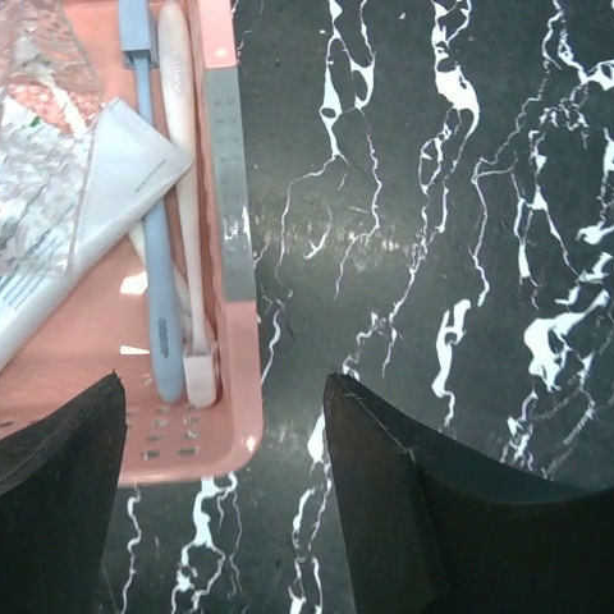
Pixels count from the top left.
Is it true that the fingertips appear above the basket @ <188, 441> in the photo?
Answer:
yes
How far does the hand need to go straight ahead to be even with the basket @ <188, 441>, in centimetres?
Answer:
2
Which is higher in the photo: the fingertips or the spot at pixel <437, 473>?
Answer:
the fingertips
